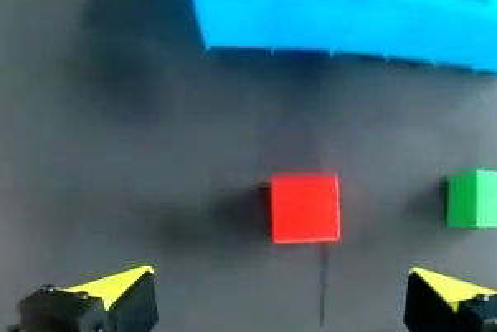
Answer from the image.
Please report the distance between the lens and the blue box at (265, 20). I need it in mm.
~162 millimeters
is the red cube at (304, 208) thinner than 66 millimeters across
yes
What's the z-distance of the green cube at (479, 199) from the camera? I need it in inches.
~6.3 inches
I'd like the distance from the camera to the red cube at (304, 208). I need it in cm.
~15.1 centimeters
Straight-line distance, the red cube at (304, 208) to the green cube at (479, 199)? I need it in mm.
~94 millimeters
